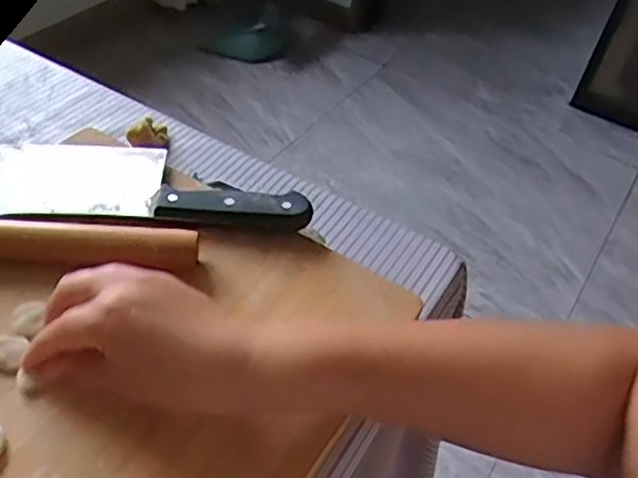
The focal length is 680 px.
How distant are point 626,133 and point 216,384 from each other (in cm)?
218.3

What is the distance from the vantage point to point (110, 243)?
43.1 cm

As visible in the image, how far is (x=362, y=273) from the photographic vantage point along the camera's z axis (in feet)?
1.541

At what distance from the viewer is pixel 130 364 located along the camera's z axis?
338 mm

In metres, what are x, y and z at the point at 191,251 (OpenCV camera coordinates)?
(-0.083, 0.008, 0.441)

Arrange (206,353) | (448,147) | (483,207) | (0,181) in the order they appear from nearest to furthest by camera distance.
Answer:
(206,353) < (0,181) < (483,207) < (448,147)

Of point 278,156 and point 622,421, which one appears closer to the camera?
point 622,421

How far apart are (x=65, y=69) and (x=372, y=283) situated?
0.389 metres

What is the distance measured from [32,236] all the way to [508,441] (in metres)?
0.309

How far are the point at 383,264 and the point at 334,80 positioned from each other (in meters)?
1.762

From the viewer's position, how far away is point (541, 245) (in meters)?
1.750

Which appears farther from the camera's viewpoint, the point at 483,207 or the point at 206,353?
the point at 483,207

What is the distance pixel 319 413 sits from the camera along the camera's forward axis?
0.350 metres

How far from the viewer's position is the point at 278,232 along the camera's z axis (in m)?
0.488

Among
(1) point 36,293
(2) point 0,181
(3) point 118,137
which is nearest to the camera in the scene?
(1) point 36,293

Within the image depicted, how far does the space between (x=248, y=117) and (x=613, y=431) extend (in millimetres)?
1734

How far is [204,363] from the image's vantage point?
1.115ft

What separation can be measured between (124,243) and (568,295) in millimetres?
1399

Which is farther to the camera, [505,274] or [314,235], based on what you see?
[505,274]

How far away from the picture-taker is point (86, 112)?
0.602 metres

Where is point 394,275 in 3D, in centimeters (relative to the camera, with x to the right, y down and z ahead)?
(6.0, 3.0, 55.1)

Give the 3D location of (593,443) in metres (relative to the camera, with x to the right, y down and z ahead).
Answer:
(0.136, 0.102, 0.347)

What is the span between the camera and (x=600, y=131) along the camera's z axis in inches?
87.52
